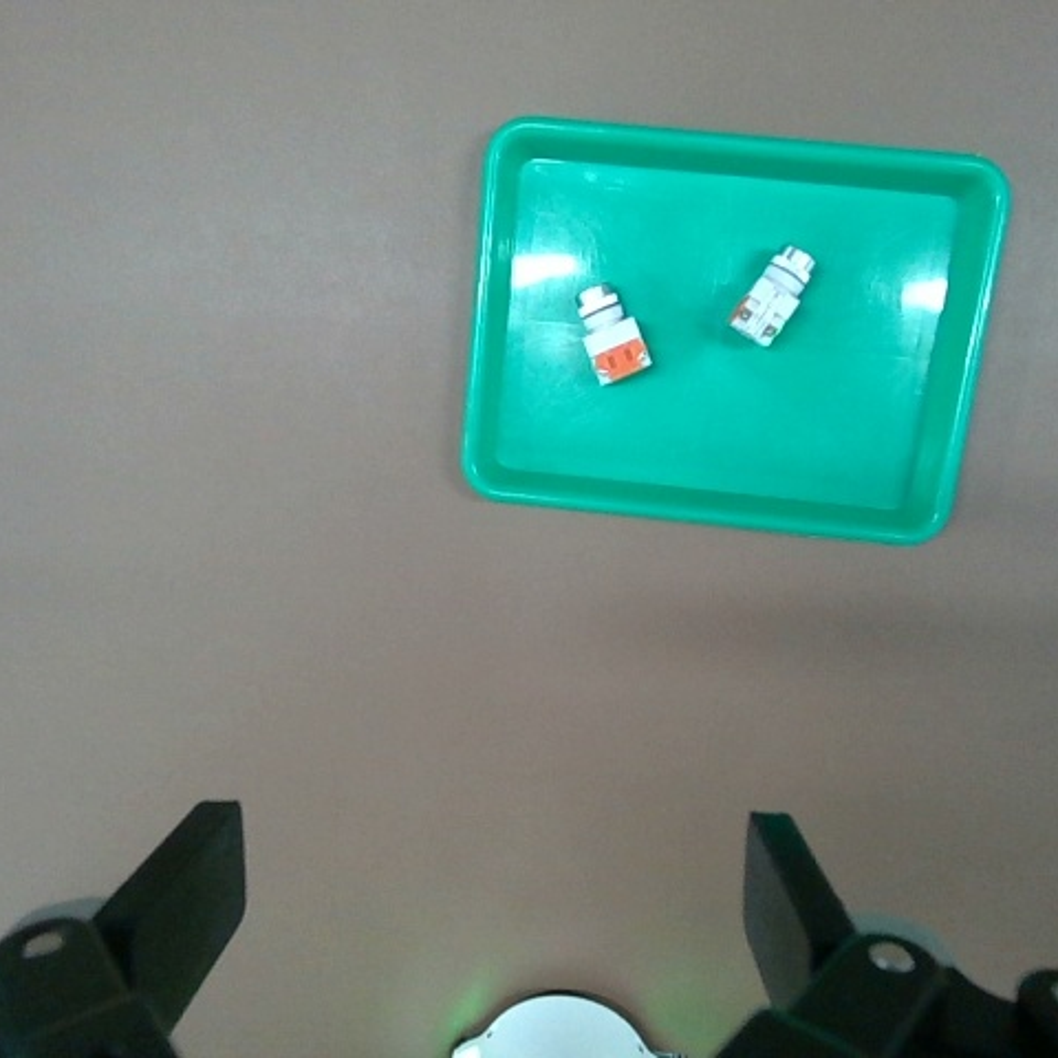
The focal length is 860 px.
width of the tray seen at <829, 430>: 33.6 cm
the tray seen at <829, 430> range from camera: 59.8 cm
